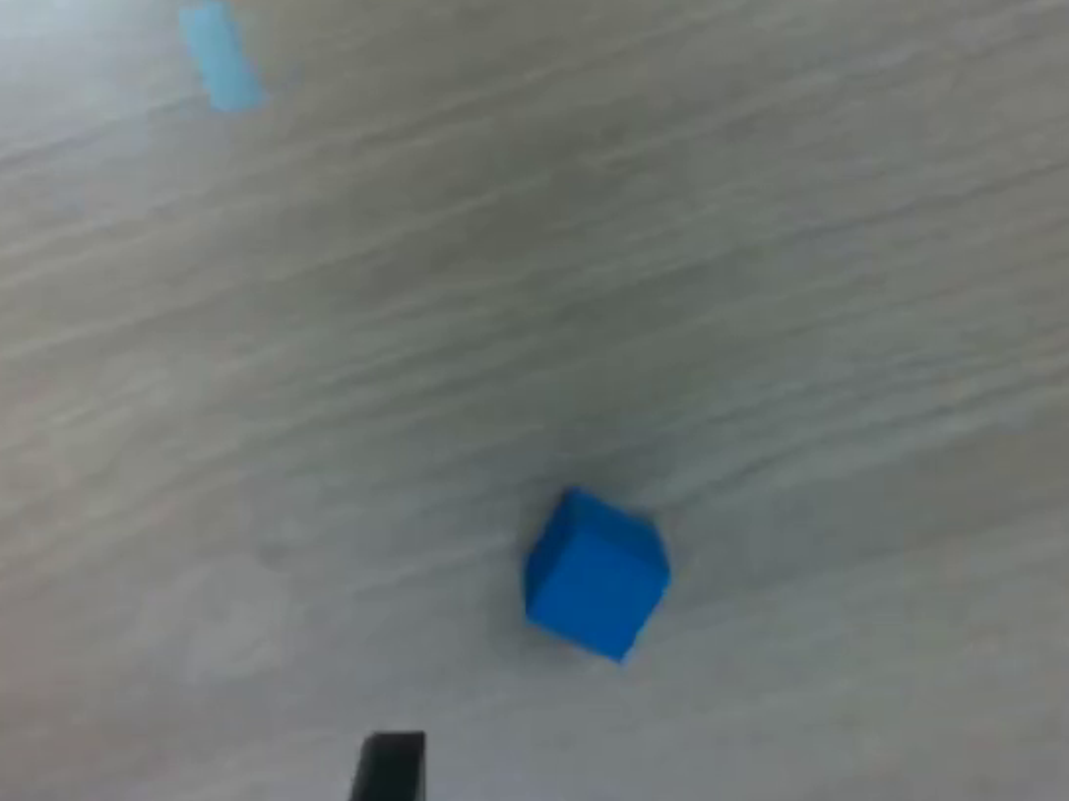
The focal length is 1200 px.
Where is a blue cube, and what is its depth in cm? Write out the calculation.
Pixel: (597, 567)
Endpoints: (565, 636), (626, 514)
Apparent size = √((626 − 565)² + (636 − 514)²) = 136 px
Actual size ≈ 3.3 cm
Depth = focal length × actual size ÷ apparent size = 1200 × 3.3 ÷ 136 = 29.1 cm
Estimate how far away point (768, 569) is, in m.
0.303
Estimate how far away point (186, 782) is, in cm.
31.2
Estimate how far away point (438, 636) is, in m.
0.304
